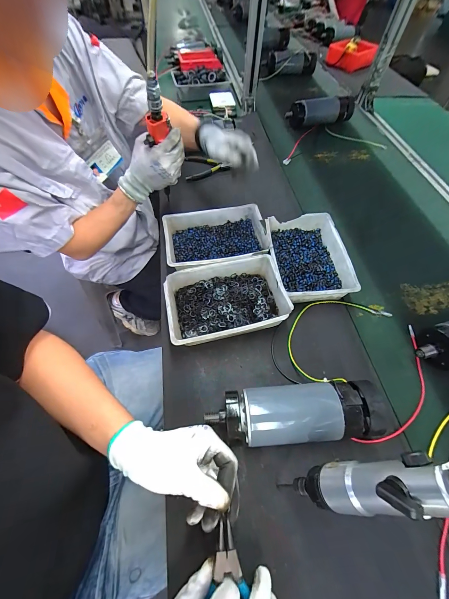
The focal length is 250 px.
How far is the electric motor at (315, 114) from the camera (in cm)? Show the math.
Opposite edges: (284, 116), (355, 106)
Actual size ≈ 24.2 cm
Apparent size = √((355 - 284)² + (116 - 106)²) = 72 px
Distance = focal length · actual size / apparent size = 250 · 24.2 / 72 = 84.0 cm
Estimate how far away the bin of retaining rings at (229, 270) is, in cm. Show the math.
Opposite edges: (166, 312), (282, 286)
Actual size ≈ 21.1 cm
Apparent size = √((282 - 166)² + (312 - 286)²) = 119 px
Distance = focal length · actual size / apparent size = 250 · 21.1 / 119 = 44.3 cm
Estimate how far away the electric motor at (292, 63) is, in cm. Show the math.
Opposite edges: (261, 64), (316, 61)
Actual size ≈ 23.6 cm
Apparent size = √((316 - 261)² + (64 - 61)²) = 55 px
Distance = focal length · actual size / apparent size = 250 · 23.6 / 55 = 107.3 cm
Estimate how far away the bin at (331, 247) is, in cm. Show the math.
Opposite edges: (301, 215), (334, 299)
Actual size ≈ 18.1 cm
Apparent size = √((334 - 301)² + (299 - 215)²) = 90 px
Distance = focal length · actual size / apparent size = 250 · 18.1 / 90 = 50.3 cm
